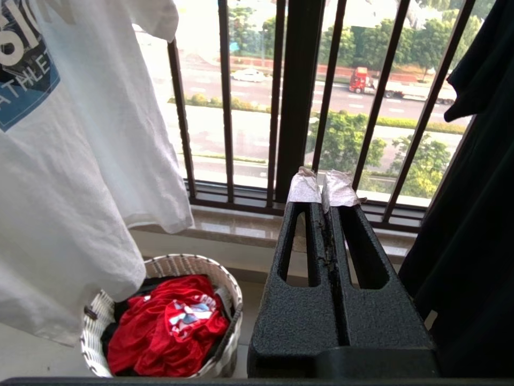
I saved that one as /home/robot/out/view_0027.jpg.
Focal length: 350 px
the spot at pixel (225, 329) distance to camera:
895 mm
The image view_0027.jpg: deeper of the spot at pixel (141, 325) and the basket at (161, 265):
the basket at (161, 265)
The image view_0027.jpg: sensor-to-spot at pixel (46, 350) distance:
1213 mm
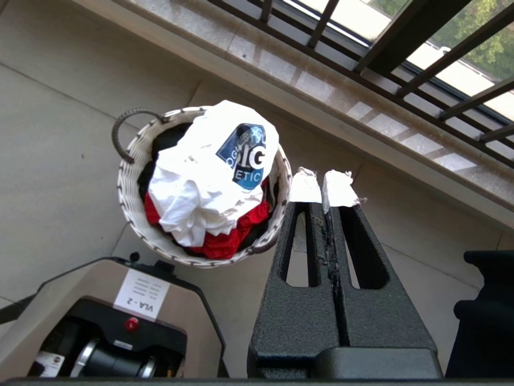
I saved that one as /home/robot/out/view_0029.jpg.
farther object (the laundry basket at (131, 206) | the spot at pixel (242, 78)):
the spot at pixel (242, 78)
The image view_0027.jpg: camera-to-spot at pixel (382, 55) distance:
742 mm
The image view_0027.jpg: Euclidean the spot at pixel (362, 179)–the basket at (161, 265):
625 mm
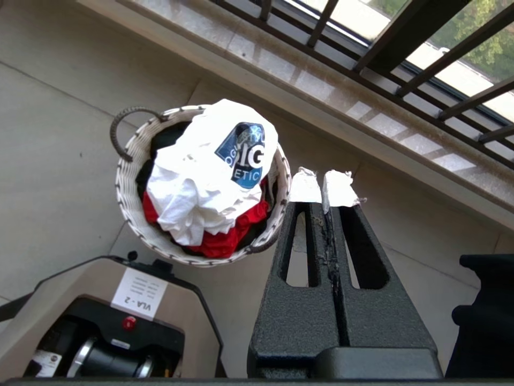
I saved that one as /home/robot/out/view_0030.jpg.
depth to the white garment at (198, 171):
689 mm
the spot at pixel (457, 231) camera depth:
1255 mm
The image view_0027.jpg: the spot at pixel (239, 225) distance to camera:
1221 mm
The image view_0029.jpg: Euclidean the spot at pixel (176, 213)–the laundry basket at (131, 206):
178 mm
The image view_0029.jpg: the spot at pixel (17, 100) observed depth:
1157 mm
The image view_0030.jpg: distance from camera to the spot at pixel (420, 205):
1247 mm
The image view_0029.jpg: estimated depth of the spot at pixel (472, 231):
1257 mm
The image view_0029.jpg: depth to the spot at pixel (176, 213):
709 mm
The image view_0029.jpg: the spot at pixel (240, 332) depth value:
1190 mm
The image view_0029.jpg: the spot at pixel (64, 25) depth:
1155 mm
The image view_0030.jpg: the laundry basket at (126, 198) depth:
823 mm
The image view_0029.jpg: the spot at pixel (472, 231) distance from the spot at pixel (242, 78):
1024 mm
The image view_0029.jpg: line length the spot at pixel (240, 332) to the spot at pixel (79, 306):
529 mm
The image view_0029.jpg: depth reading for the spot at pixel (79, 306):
870 mm
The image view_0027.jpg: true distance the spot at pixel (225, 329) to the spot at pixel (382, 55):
760 mm
